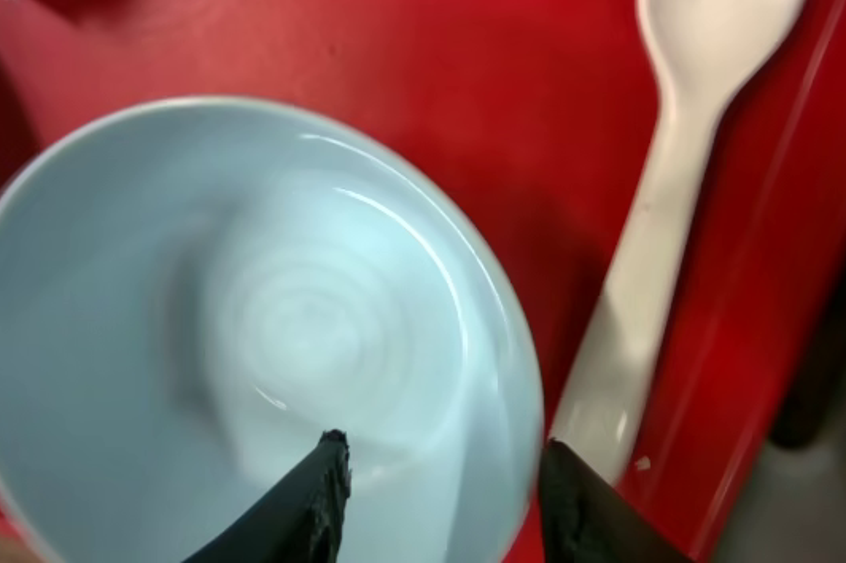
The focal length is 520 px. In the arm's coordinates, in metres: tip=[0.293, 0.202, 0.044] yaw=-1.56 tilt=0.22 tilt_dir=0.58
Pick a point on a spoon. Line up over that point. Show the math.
Spoon: at (713, 31)
Going straight down, the gripper lands at: (460, 373)
Error right in the image ≈ 0.054 m
Error up in the image ≈ 0.082 m
Image right, in the arm's axes = (cos(yaw), sin(yaw)) = (cos(-1.56), sin(-1.56)) = (0.011, -1.000)
Image up, in the arm's axes = (-sin(yaw), cos(yaw)) = (1.000, 0.011)
Move = error right × image right + error up × image up = 0.054 × (0.011, -1.000) + 0.082 × (1.000, 0.011) = (0.083, -0.053) m
Target = tip + move = (0.293, 0.202) + (0.083, -0.053) = (0.376, 0.149) m
Length of the move = √(0.083² + (-0.053)²) = 0.098 m
Already lined up (within 0.02 m)? 0.098 ≥ 0.02, so no
